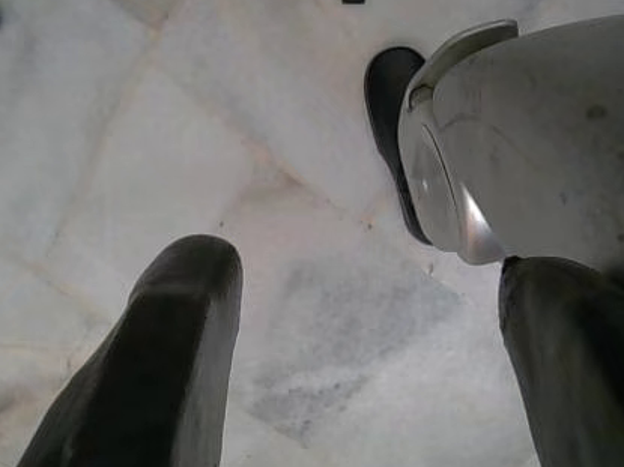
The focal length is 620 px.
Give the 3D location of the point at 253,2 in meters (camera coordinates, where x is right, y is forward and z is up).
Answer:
(-0.056, 0.584, 0.223)

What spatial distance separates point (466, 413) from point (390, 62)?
15.27 inches

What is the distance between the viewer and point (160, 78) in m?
0.610

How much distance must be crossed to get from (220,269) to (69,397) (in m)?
0.030

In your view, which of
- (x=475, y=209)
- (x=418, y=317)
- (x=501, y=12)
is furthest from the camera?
(x=418, y=317)

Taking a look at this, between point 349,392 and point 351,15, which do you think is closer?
point 351,15

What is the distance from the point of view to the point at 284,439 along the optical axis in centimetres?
70.2

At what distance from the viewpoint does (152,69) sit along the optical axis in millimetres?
608

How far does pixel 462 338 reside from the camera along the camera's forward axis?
65.9 centimetres

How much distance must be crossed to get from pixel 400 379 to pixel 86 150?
0.413 metres

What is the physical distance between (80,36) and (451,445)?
587 millimetres

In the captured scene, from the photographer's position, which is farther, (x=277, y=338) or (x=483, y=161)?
(x=277, y=338)

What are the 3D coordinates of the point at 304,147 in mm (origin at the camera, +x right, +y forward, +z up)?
(-7, 618, 86)

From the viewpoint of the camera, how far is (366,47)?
1.928ft

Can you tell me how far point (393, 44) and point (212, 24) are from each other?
6.96 inches

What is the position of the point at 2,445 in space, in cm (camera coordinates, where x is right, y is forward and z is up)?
(-36.6, 73.7, -25.1)

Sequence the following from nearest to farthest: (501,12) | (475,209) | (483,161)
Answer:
(483,161) → (475,209) → (501,12)

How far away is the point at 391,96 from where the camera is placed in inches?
22.49

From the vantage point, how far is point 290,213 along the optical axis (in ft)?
2.087

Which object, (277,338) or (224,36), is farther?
(277,338)

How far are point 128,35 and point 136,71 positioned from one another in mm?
35

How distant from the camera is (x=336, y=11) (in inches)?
22.85

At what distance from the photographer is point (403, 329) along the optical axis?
0.660 metres
